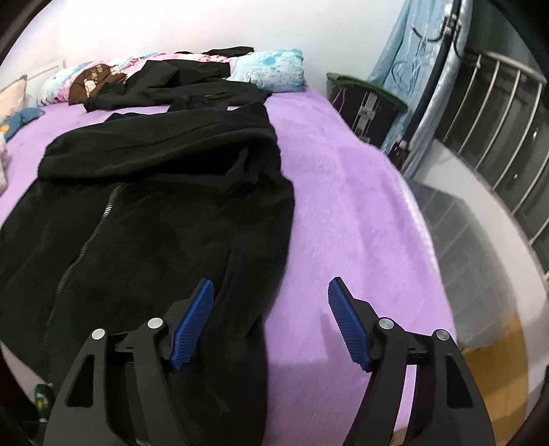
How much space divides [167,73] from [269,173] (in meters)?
0.735

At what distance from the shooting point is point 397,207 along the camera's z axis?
251 millimetres

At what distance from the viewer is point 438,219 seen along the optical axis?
32.4 cm

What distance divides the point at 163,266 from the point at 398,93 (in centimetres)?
121.1

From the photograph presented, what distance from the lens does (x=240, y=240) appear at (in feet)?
0.673

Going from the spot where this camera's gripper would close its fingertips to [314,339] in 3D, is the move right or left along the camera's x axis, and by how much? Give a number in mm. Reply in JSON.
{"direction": "right", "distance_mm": 33}

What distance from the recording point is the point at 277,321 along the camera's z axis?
0.162 metres

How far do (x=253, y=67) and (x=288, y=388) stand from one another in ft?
3.409

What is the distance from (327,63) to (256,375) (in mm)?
1444

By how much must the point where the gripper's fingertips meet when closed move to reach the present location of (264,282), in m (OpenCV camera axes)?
(-0.006, 0.006, 0.040)

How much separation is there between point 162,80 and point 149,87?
0.062 metres

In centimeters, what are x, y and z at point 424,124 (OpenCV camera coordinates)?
(66.1, -45.4, 64.9)

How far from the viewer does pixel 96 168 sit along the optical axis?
24.3 centimetres

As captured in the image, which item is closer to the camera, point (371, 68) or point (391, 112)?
point (391, 112)

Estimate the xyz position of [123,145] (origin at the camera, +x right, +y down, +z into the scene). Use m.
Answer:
(-0.248, -0.142, 0.273)

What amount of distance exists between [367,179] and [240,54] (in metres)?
1.049

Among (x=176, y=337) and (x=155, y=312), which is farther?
(x=155, y=312)

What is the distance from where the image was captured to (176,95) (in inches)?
22.45

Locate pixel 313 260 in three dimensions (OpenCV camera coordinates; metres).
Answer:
(0.042, 0.029, 0.205)

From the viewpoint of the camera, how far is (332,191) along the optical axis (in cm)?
28.7

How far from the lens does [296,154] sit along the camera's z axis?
0.359 m

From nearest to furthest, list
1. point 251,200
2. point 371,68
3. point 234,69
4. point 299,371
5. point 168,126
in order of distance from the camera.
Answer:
point 299,371
point 251,200
point 168,126
point 234,69
point 371,68

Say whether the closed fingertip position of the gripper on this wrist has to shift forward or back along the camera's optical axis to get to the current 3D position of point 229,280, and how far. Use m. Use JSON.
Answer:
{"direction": "forward", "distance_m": 0.045}

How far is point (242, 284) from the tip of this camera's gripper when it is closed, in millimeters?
47

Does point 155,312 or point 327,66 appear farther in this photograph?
point 327,66

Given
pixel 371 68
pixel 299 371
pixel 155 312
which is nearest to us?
pixel 299 371

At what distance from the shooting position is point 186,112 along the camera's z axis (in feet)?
1.040
